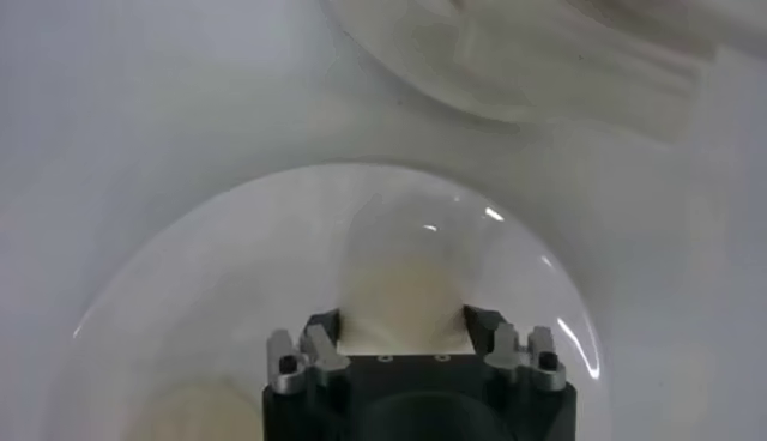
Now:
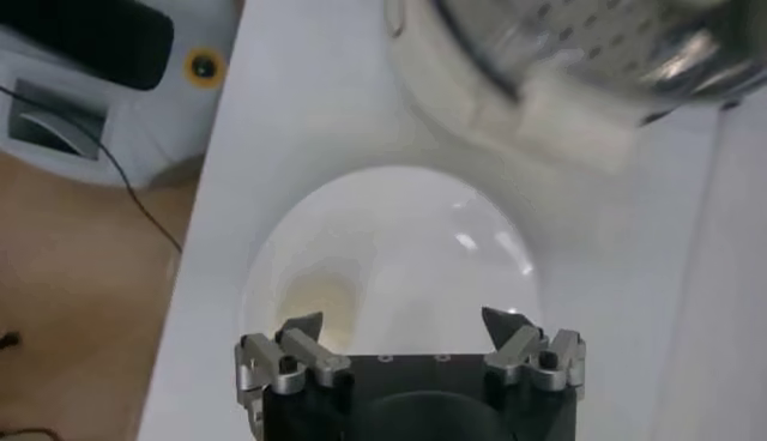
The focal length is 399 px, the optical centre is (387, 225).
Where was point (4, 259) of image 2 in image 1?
out of view
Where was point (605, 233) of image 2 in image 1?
[706, 249]
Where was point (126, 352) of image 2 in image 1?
hidden
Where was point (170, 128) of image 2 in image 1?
hidden
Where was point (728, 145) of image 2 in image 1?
out of view
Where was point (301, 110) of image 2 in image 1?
[151, 76]
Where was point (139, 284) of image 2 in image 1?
hidden
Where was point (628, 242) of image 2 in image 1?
[745, 262]
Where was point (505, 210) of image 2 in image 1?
[535, 226]
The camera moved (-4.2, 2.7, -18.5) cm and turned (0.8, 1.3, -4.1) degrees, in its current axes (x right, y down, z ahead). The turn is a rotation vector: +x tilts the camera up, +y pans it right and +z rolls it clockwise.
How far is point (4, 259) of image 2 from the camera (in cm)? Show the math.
Same point in image 1: out of view, so can't triangulate
Estimated depth ≈ 103.6 cm
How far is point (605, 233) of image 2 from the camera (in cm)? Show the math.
Same point in image 1: (706, 249)
Lens distortion: small
With the camera's turn undone = (706, 249) rotated by (-0.8, -1.3, 4.1) degrees = (689, 276)
Shift in x = 689 - 605 = 84 px
Pixels from centre = 689 - 387 = 302 px
Depth = (focal length * move right - pixels from centre * move ahead) / shift = (399 * (-4.2) - 302 * (-18.5)) / 84 = (-1675.8 - (-5587)) / 84 = 3911.2 / 84 = 46.6 cm
